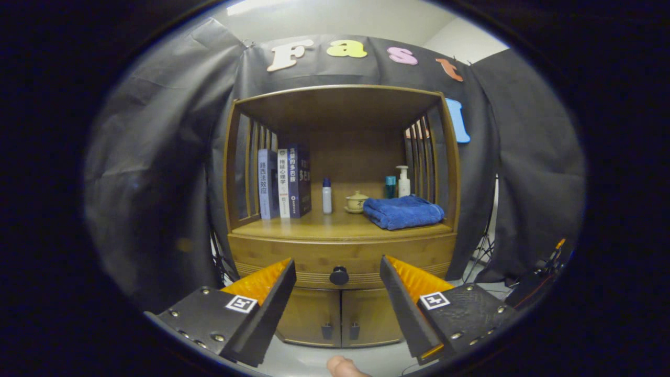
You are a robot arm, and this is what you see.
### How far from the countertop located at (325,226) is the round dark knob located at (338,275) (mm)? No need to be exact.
161 millimeters

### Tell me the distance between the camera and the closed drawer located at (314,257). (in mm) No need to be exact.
323 millimeters

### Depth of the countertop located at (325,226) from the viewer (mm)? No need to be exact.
423 millimeters

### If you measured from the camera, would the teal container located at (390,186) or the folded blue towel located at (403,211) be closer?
The folded blue towel

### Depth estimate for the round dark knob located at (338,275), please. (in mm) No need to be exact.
289 millimeters

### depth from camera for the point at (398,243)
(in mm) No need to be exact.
314 millimeters

